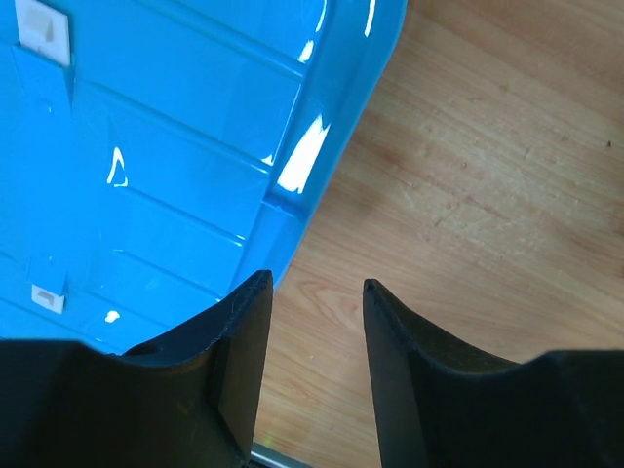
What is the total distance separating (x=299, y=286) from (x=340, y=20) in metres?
0.123

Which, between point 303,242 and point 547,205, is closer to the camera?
point 547,205

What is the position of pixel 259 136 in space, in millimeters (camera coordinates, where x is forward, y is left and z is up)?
(153, 23, 41)

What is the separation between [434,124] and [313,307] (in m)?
0.112

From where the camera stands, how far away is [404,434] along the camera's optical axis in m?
0.076

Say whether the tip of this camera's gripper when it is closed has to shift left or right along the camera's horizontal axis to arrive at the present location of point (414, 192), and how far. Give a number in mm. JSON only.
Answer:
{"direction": "right", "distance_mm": 41}

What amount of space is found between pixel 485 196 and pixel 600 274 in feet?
0.210

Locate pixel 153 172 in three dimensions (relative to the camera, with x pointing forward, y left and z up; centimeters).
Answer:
(16.9, 7.3, 2.9)

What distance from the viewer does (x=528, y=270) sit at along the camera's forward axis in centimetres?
16.9

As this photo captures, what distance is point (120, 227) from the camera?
18.9 centimetres

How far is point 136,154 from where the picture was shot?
16.5 centimetres

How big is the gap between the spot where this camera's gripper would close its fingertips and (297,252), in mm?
41

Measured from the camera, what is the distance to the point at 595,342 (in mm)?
183

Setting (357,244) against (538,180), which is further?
(357,244)

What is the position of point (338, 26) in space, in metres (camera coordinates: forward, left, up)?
(0.127, -0.007, 0.071)

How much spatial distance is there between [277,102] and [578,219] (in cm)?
12.9

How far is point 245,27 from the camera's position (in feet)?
0.432

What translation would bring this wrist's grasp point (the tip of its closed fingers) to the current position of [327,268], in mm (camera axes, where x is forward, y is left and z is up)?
(41, -5, 3)

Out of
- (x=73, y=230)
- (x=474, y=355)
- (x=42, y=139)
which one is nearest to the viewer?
(x=474, y=355)

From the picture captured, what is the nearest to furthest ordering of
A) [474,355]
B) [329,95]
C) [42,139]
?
[474,355] < [329,95] < [42,139]

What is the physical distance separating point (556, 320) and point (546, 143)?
9.0 cm

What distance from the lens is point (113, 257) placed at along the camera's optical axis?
0.201 metres

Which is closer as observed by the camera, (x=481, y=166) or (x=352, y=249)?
(x=481, y=166)

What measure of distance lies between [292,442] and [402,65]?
26.8 cm

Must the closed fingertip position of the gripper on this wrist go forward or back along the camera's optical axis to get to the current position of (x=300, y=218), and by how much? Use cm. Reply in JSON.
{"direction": "forward", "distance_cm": 2.5}

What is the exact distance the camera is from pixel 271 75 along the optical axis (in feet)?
0.458

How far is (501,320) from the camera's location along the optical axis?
187 mm
